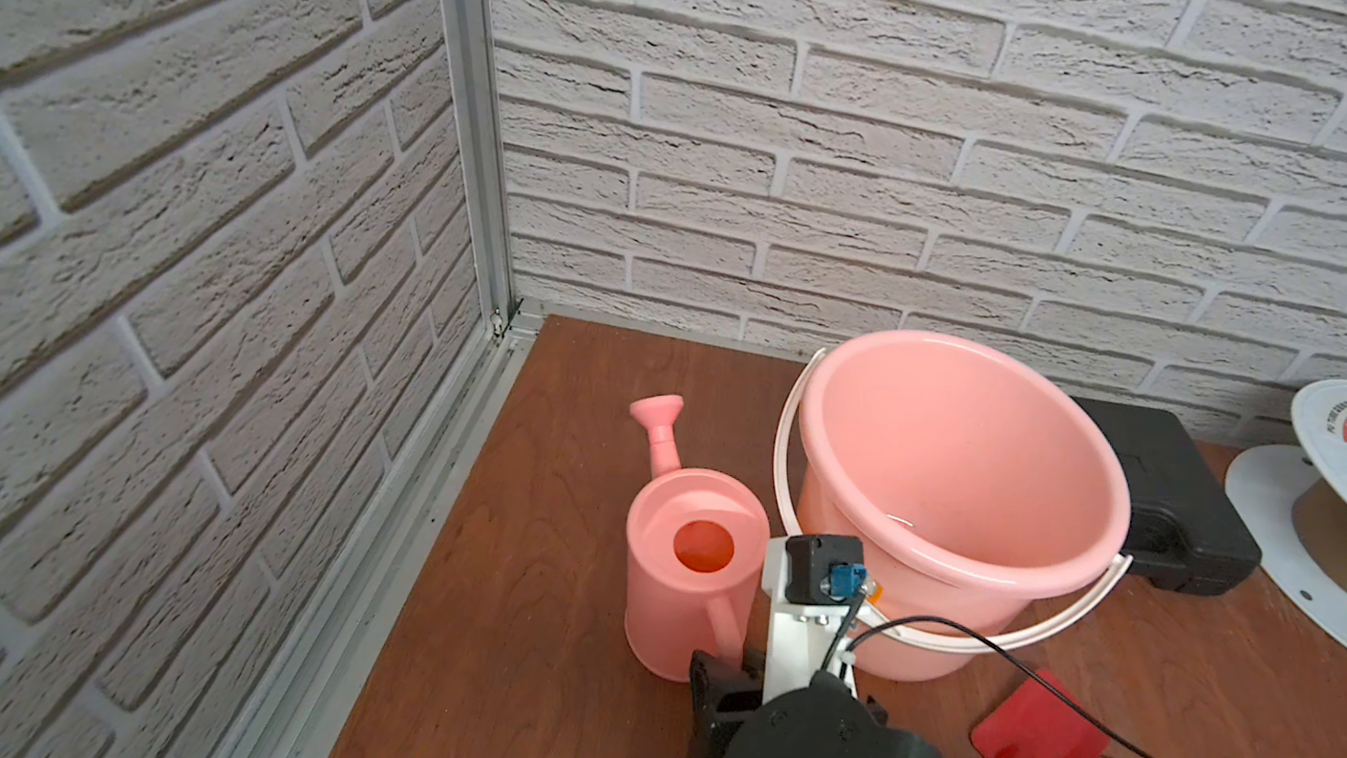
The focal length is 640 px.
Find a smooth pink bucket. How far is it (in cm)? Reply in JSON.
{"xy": [965, 465], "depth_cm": 53.9}
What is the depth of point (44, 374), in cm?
27.9
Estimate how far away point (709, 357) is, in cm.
70.3
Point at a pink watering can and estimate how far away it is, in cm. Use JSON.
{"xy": [697, 528], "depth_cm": 45.1}
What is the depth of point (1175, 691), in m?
0.522
